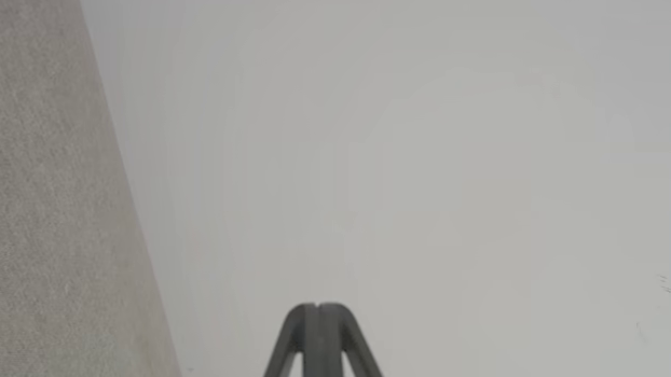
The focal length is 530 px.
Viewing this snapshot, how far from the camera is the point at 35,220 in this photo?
0.25 meters

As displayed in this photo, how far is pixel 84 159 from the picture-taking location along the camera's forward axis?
0.32 m

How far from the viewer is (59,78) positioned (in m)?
0.30

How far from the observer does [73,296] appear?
0.29 m

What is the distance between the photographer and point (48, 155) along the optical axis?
0.28 m

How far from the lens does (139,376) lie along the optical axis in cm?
37.9
